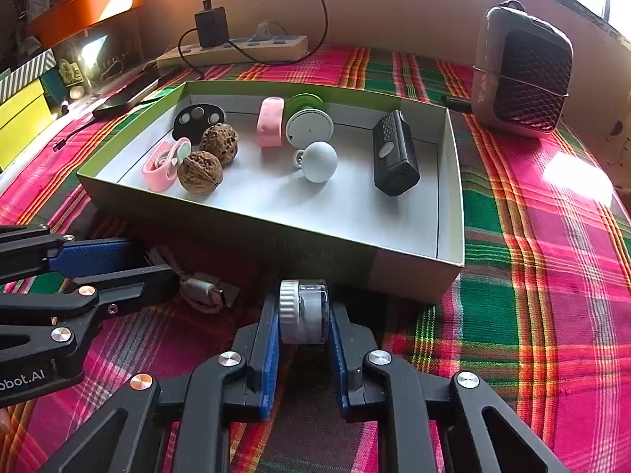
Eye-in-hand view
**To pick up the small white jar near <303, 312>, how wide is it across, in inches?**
Around 0.7 inches across.

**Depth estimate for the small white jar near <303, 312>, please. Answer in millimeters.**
104 millimeters from the camera.

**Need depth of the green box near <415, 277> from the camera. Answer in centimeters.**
Roughly 11.7 centimeters.

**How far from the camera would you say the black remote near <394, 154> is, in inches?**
About 6.5 inches.

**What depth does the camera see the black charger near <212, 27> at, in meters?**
It's about 0.364 meters away.

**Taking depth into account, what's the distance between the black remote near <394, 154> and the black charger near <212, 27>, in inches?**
15.4 inches

